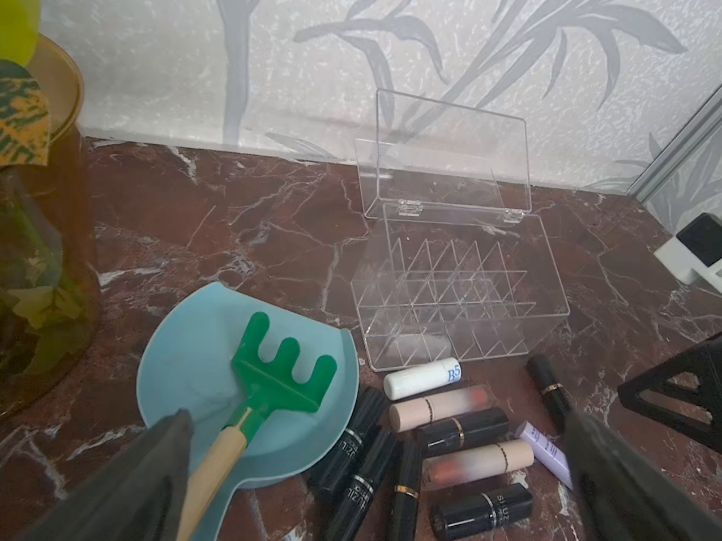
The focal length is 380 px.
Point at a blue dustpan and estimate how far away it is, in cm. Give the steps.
Location: (186, 377)
Edges: (159, 325), (293, 475)
Apparent size = √((293 - 159)² + (475 - 325)²) = 201 px
Actual size ≈ 13.3 cm
Depth = focal length · actual size / apparent size = 380 · 13.3 / 201 = 25.1 cm
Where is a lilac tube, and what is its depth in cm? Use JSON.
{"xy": [552, 459], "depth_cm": 30.6}
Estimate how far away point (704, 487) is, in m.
0.351
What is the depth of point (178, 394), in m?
0.257
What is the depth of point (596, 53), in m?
0.568
